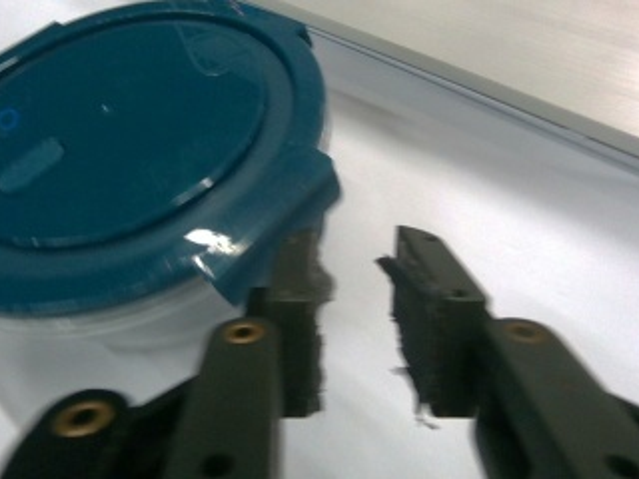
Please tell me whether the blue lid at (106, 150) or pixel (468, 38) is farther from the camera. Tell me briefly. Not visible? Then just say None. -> Comparing the blue lid at (106, 150) with pixel (468, 38), the object at greater depth is pixel (468, 38).
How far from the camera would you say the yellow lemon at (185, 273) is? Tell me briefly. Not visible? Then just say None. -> None
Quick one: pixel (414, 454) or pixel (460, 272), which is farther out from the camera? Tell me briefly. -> Measured from the camera, the farther of pixel (460, 272) and pixel (414, 454) is pixel (414, 454).
